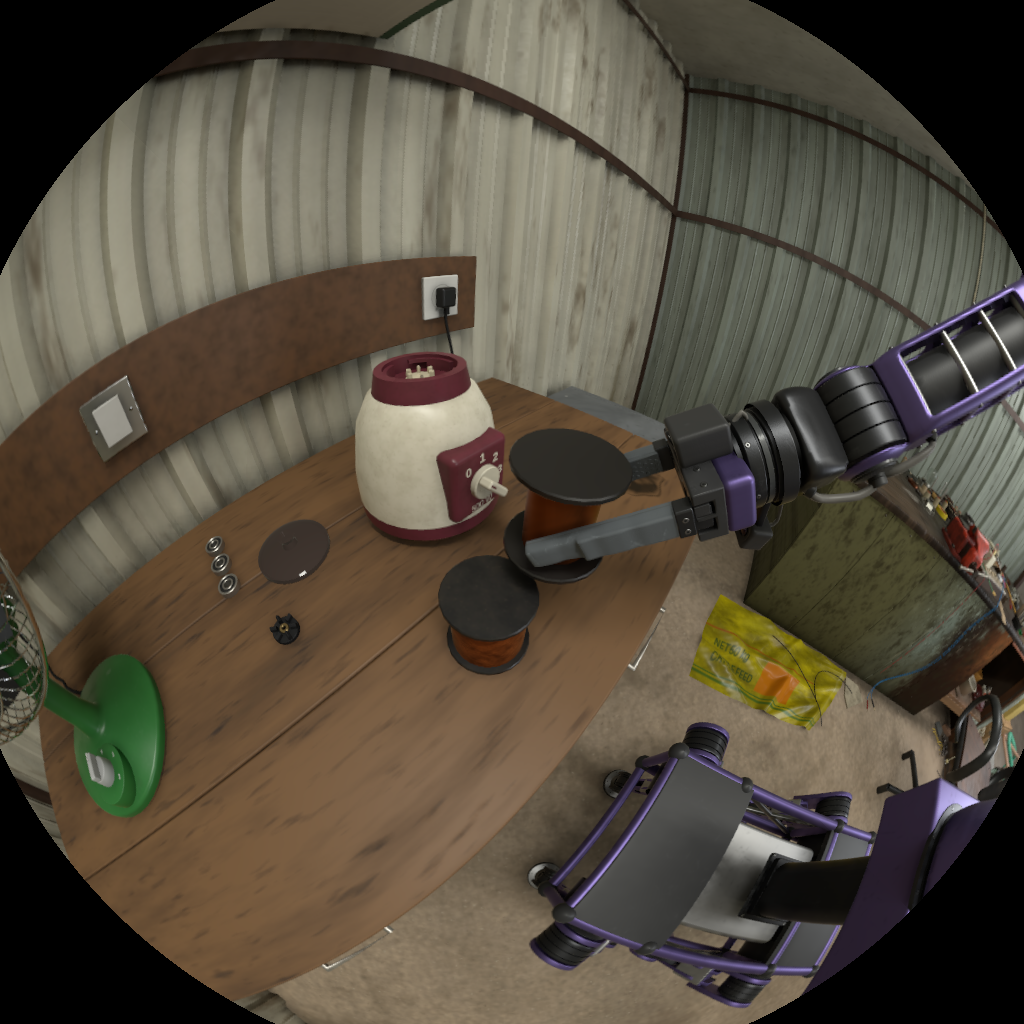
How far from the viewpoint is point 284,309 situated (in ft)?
1.134

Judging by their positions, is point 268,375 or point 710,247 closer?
point 268,375

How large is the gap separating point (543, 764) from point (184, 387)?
0.595 metres

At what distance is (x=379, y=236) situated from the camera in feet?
1.298

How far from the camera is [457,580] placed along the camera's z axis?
0.873ft

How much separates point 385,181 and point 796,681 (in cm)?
192.8

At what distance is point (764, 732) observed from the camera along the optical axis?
0.800m

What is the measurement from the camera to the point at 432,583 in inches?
13.99

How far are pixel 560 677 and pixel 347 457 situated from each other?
46.2cm

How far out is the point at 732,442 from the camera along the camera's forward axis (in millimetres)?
167

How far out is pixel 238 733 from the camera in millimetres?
198

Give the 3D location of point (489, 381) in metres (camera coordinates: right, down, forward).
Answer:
(-0.054, -0.313, 0.773)

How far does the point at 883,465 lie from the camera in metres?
0.118

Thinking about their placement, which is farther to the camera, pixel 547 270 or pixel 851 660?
pixel 851 660

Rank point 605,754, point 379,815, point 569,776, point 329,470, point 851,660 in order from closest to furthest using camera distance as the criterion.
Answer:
1. point 379,815
2. point 329,470
3. point 569,776
4. point 605,754
5. point 851,660

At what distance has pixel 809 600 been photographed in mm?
982

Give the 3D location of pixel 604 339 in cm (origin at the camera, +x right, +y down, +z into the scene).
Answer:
(37.9, -70.7, 123.7)

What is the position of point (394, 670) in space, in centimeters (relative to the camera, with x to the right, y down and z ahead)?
(-10.9, 14.7, 27.9)

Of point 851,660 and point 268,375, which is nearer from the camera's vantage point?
point 268,375

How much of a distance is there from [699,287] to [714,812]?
2.005m

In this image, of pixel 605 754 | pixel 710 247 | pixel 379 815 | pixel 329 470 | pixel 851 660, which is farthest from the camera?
pixel 710 247

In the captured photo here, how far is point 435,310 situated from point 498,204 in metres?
0.323

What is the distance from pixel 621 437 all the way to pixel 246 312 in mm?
661
